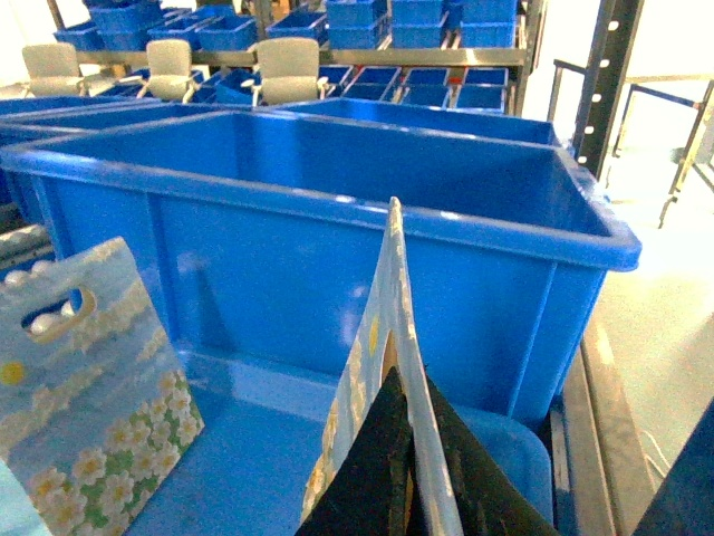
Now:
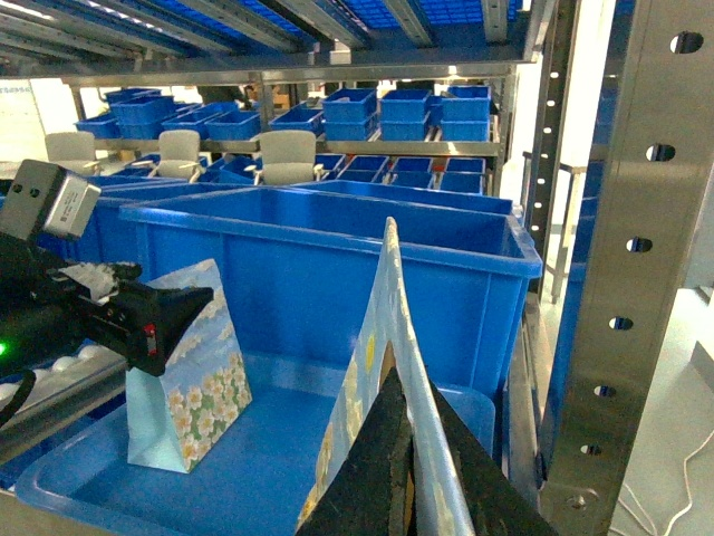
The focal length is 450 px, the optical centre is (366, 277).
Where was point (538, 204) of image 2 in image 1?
[589, 129]
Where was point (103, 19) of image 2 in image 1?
out of view
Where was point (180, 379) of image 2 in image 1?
[57, 448]
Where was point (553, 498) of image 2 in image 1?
out of view
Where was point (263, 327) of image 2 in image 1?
[221, 321]
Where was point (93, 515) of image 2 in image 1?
out of view
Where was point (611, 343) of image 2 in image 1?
out of view
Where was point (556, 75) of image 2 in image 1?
out of view
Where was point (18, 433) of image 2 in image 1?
out of view
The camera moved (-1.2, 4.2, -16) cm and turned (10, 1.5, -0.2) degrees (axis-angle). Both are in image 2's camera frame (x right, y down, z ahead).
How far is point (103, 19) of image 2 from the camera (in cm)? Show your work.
Match in image 1: out of view, so can't triangulate
Depth by eye ≈ 85.9 cm
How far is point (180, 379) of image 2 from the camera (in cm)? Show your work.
Match in image 1: (57, 448)
Lens distortion: small
Corrected for the turn = (57, 448) rotated by (-10, -1.5, 0.2) degrees = (10, 549)
Parallax in x = 10 - 180 = -170 px
Pixels from centre = 10 - 366 = -356 px
Depth = (focal length · move right - pixels from centre · move ahead) / parallax = (450 · (-1.2) - (-356) · (-16)) / (-170) = (-540 - 5696) / (-170) = -6236 / (-170) = 36.7 cm
